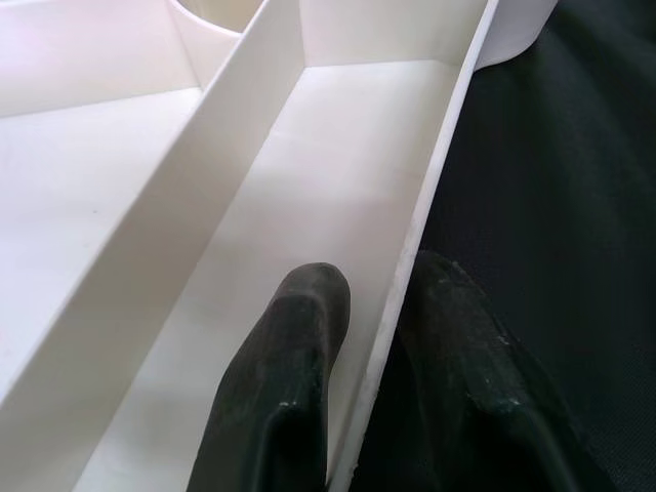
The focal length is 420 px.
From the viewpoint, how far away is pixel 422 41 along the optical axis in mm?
174

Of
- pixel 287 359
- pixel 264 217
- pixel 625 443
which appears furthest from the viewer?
pixel 264 217

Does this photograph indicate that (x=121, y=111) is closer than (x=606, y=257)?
No

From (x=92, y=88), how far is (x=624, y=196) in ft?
0.750

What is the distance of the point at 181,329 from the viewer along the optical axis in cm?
12.7

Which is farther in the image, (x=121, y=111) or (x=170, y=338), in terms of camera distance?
(x=121, y=111)

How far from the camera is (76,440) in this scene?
10.4cm

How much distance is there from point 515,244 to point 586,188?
3.1cm

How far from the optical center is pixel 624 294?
111 mm

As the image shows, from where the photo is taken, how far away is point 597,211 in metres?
0.124

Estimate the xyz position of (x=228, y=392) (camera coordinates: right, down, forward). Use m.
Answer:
(-0.016, 0.022, 0.062)

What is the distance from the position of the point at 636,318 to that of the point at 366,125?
10.9 cm

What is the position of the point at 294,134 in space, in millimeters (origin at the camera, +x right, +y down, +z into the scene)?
(-16, -45, 168)

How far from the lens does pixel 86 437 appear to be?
0.107 metres

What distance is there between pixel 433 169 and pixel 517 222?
0.194ft

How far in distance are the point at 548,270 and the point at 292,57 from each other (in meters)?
0.130

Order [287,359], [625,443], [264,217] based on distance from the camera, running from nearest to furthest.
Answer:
[287,359], [625,443], [264,217]

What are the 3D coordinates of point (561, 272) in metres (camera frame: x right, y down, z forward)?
(0.064, 0.008, 0.117)

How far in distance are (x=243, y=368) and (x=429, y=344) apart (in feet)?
0.098

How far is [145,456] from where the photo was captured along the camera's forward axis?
0.360 feet

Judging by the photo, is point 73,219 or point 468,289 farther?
point 73,219

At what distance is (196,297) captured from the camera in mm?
133

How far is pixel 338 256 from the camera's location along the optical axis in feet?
0.436
